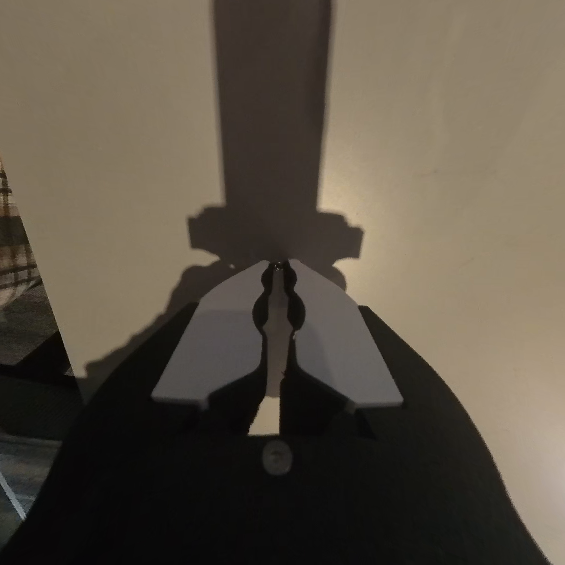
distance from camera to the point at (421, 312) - 157 millimetres.
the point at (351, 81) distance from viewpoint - 111 millimetres.
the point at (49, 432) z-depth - 280 millimetres.
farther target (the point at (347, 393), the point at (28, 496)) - The point at (28, 496).
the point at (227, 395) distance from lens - 65 millimetres.
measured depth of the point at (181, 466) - 47 millimetres.
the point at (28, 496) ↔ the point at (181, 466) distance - 2729 millimetres.
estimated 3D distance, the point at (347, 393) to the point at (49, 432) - 377 millimetres.
